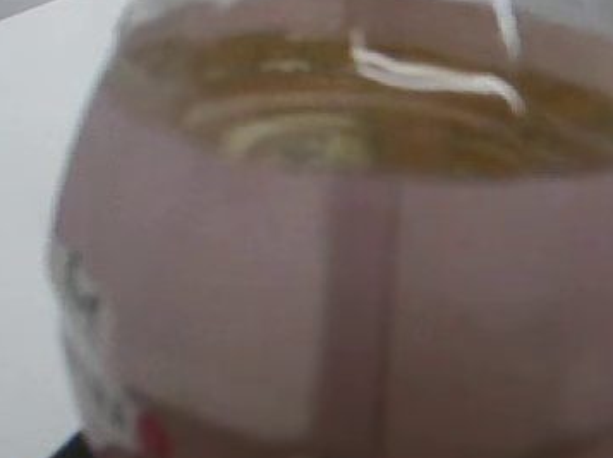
Which one's nearer, pixel (35, 323) or pixel (74, 7)?
pixel (35, 323)
How far does pixel (33, 362) lie from the point of view of this shot?
about 29.1 cm
what depth is pixel (6, 410) at
about 27.2 cm
Estimate the true distance between pixel (35, 323) and pixel (74, 7).
about 39.3 cm
What depth does the camera see pixel (30, 331) at?
about 30.5 cm
